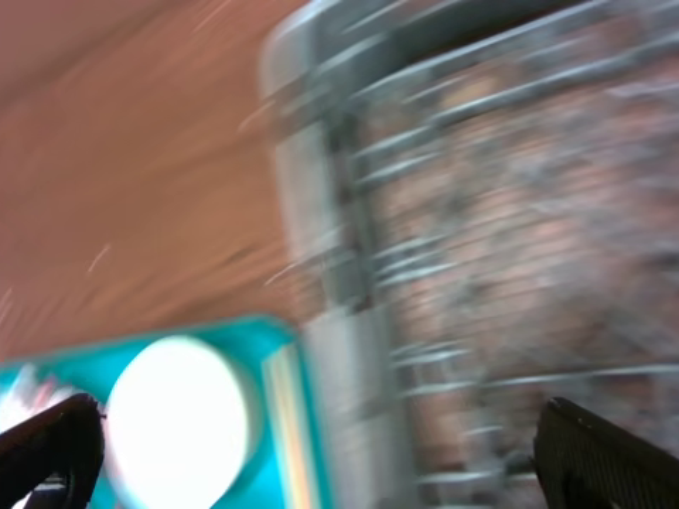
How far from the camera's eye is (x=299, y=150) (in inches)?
9.45

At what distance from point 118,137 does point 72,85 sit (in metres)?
0.100

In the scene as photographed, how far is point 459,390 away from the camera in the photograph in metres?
0.285

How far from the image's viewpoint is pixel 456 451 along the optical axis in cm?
28.3

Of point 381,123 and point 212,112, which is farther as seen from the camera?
point 212,112

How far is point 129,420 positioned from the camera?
1.112 ft

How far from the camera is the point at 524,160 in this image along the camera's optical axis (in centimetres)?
28.6

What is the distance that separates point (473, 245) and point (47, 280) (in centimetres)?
42.8

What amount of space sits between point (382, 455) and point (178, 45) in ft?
1.264

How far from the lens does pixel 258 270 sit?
1.189ft

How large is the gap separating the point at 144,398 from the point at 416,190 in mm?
248

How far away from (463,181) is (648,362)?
0.468ft

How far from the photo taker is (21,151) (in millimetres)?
500

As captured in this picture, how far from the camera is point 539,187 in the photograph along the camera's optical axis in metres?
0.281

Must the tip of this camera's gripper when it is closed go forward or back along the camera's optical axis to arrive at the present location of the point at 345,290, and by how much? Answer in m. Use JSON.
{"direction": "forward", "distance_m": 0.146}

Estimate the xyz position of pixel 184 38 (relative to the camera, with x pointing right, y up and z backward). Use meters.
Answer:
(-0.143, 0.199, -0.413)

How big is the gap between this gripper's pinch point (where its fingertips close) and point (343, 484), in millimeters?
248

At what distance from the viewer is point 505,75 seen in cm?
28.9

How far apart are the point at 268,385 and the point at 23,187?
0.378 metres

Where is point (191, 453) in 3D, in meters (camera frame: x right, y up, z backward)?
(-0.103, -0.138, -0.314)

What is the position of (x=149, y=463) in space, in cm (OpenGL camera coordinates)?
(-13.8, -15.2, -32.6)

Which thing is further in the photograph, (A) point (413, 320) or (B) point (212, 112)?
(B) point (212, 112)

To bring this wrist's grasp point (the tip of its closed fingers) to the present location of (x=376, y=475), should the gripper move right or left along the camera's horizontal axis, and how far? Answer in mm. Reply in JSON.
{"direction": "right", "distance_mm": 24}

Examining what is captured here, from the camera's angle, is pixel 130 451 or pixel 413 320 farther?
pixel 130 451

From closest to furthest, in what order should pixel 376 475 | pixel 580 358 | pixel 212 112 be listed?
pixel 376 475 → pixel 580 358 → pixel 212 112

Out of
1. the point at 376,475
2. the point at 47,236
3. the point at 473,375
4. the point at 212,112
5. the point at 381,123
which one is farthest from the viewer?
the point at 47,236

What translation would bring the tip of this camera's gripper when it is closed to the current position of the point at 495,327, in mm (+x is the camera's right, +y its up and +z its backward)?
(99, -10, -187)
